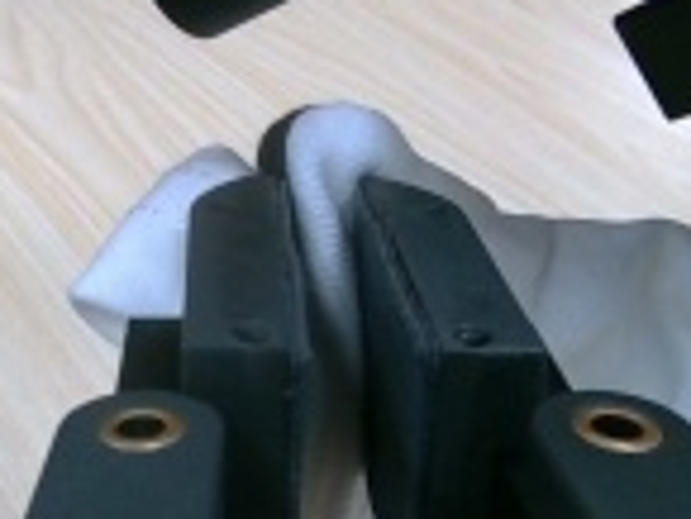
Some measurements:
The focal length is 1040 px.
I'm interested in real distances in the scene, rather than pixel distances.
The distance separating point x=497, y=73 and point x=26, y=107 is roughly 0.205 m.
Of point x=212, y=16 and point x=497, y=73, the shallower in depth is point x=212, y=16.
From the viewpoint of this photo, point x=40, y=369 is 0.301 m away.
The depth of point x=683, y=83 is 0.144 m.
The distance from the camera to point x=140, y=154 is 0.389 m.
